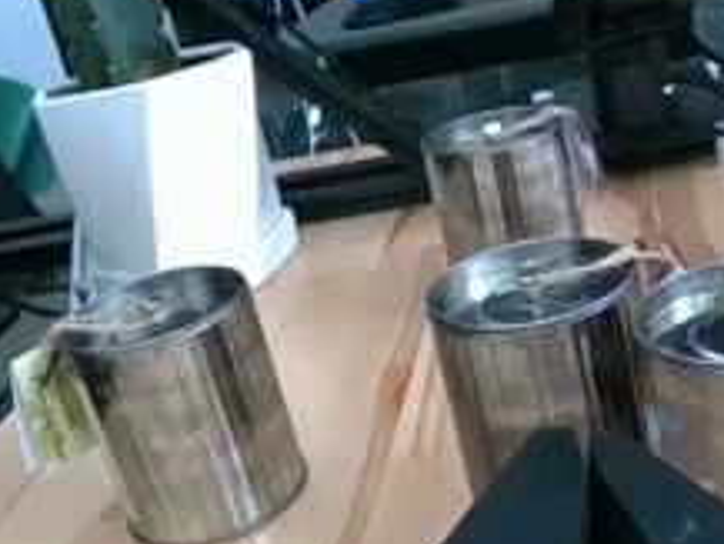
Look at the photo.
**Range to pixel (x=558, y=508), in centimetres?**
8 centimetres.

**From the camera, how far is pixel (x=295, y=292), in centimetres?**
67 centimetres.

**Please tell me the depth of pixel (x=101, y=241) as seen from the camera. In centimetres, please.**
69 centimetres.

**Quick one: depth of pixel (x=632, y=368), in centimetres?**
35 centimetres.

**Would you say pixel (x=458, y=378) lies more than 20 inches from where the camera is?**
No.

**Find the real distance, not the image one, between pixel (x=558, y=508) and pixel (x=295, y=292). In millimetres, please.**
593 millimetres.

